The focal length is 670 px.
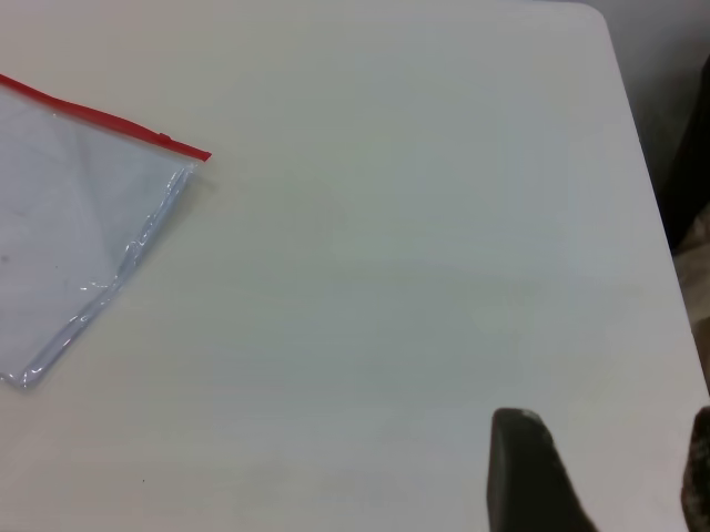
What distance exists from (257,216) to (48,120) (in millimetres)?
221

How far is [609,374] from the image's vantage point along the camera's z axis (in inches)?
19.67

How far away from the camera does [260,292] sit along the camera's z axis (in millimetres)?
528

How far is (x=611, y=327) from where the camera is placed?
51.9 centimetres

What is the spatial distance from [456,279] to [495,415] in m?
0.11

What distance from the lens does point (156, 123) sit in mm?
617

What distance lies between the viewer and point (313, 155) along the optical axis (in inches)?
23.69

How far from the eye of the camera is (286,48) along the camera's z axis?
673 mm

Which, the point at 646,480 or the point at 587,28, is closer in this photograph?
the point at 646,480

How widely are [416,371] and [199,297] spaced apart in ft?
0.58

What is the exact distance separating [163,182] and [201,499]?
0.27 m

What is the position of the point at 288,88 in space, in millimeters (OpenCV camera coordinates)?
(-57, -175, 644)

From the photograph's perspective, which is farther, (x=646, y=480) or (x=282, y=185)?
(x=282, y=185)

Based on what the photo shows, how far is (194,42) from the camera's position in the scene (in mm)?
674

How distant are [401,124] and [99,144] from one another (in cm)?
27.1

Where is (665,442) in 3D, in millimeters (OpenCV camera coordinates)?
(220, 119, 474)

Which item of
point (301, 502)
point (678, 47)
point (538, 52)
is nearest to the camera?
point (301, 502)

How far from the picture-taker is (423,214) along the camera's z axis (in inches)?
22.47

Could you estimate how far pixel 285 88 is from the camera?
0.64m

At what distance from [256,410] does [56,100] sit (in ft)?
1.18

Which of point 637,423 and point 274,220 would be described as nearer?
point 637,423

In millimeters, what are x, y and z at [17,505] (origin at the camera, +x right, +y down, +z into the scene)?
(-216, 153, 444)

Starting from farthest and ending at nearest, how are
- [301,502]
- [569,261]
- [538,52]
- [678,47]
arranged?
[678,47]
[538,52]
[569,261]
[301,502]
